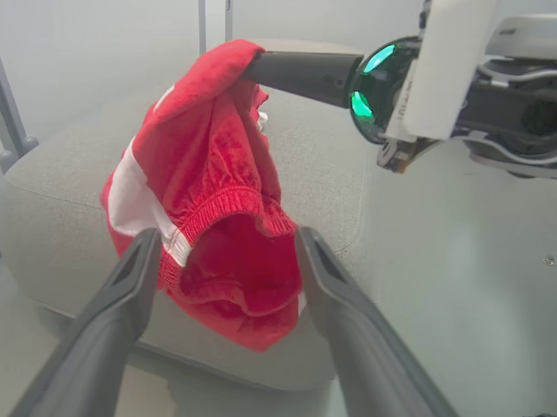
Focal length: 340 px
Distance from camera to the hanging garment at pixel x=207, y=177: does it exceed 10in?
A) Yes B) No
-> B)
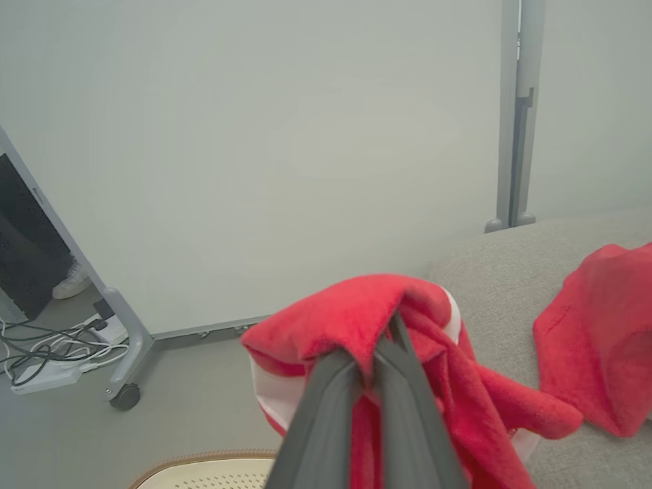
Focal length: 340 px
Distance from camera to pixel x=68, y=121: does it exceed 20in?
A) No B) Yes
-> B)
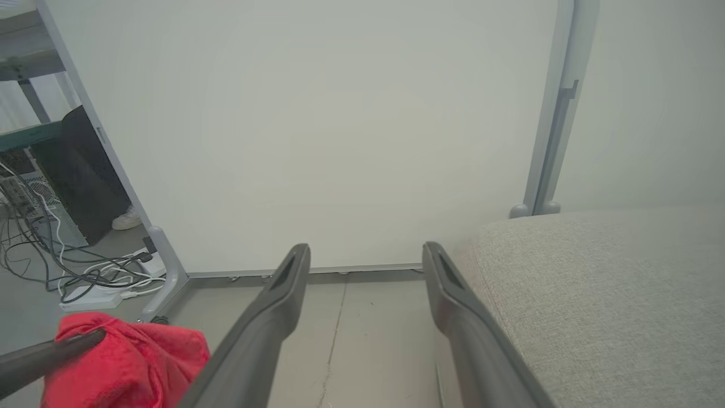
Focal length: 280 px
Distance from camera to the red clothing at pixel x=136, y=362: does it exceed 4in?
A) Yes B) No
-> A)
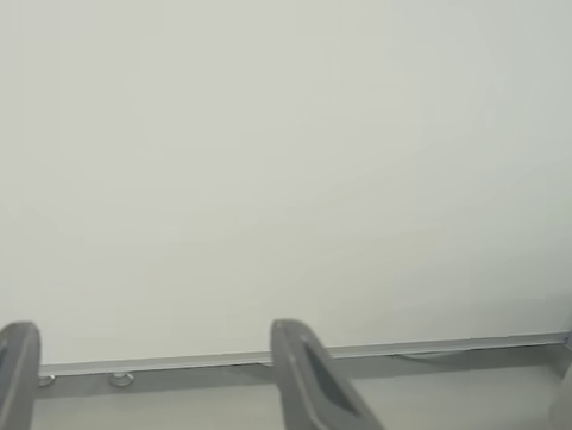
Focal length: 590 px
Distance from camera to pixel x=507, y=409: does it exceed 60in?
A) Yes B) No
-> B)
